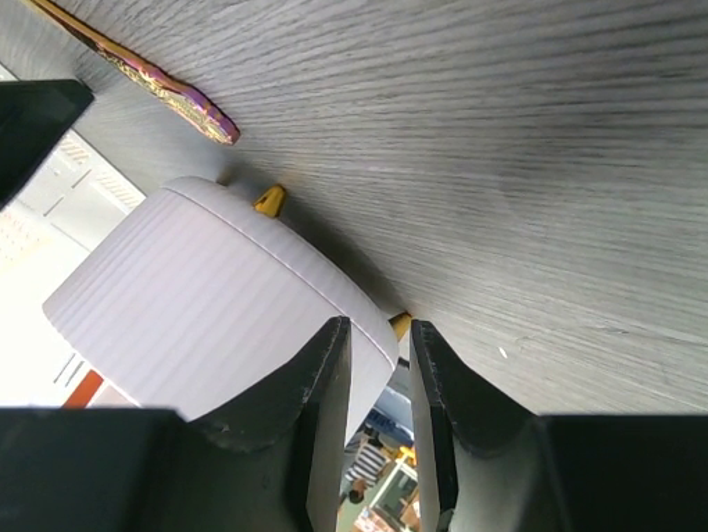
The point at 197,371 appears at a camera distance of 0.198 m.
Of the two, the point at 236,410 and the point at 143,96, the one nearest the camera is the point at 236,410.
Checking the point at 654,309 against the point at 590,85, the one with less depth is the point at 590,85.
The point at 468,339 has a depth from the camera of 0.234 m.
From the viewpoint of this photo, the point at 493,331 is 0.201 m away.
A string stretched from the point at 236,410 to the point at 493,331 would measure 0.139 m.
